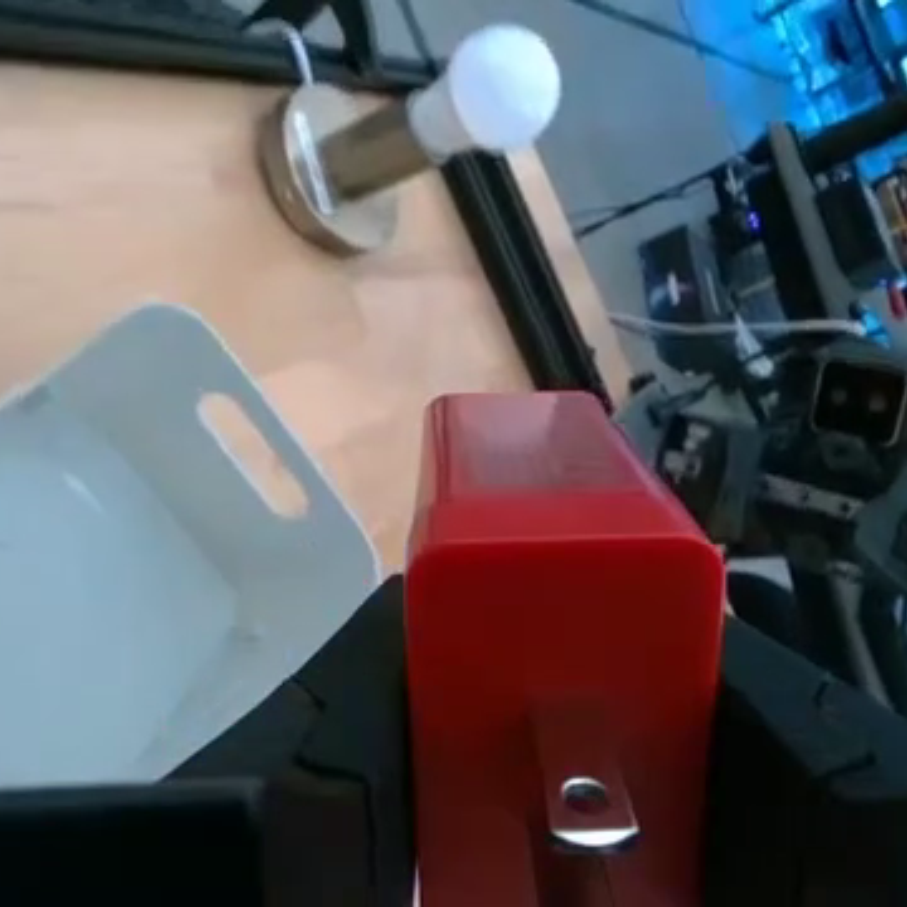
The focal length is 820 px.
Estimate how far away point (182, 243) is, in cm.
39.3
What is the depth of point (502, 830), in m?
0.078
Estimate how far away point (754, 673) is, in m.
0.075
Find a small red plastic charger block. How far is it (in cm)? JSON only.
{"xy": [563, 580], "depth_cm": 7.1}
